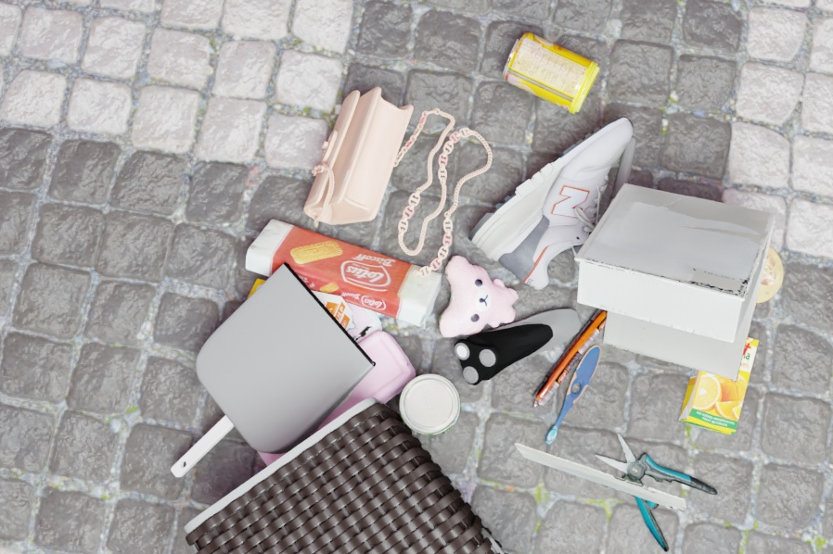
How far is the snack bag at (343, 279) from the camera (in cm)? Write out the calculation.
Edge pixels: (252, 243), (435, 303)
Real span across the line of sight ≈ 22.9 cm
Span in the image = sqrt((435 - 252)^2 + (303 - 243)^2) = 193 px
Focal length ≈ 850 px
Distance = focal length * real span / span in the image = 850 * 22.9 / 193 = 100.9 cm
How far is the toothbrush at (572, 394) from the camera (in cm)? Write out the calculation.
Edge pixels: (596, 345), (550, 445)
Real span across the line of sight ≈ 13.1 cm
Span in the image = sqrt((596 - 550)^2 + (445 - 345)^2) = 110 px
Distance = focal length * real span / span in the image = 850 * 13.1 / 110 = 101.2 cm
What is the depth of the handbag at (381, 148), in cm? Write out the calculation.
Edge pixels: (341, 104), (489, 169)
Real span across the line of sight ≈ 19.7 cm
Span in the image = sqrt((489 - 341)^2 + (169 - 104)^2) = 162 px
Distance = focal length * real span / span in the image = 850 * 19.7 / 162 = 103.4 cm
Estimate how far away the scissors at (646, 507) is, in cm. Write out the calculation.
Edge pixels: (617, 435), (667, 551)
Real span across the line of sight ≈ 15.0 cm
Span in the image = sqrt((667 - 617)^2 + (551 - 435)^2) = 126 px
Distance = focal length * real span / span in the image = 850 * 15.0 / 126 = 101.2 cm
